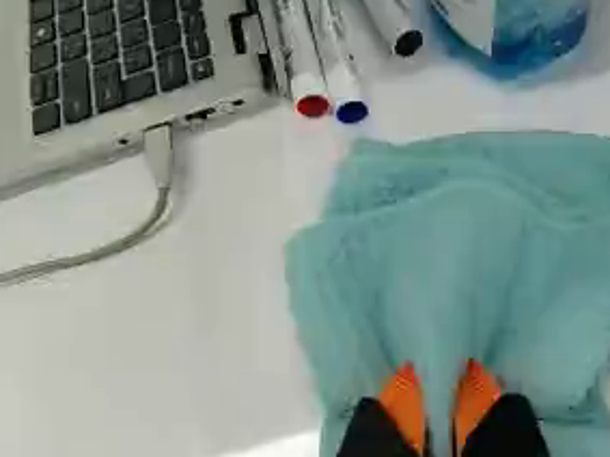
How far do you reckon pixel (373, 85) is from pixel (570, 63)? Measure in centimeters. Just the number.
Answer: 10.1
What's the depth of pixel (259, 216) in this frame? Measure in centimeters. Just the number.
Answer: 26.6
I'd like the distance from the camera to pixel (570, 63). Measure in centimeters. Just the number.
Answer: 24.8
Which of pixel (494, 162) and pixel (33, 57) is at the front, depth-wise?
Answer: pixel (494, 162)
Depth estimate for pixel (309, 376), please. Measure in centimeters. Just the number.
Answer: 22.2
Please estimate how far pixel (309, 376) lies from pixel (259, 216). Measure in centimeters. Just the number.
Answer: 8.4
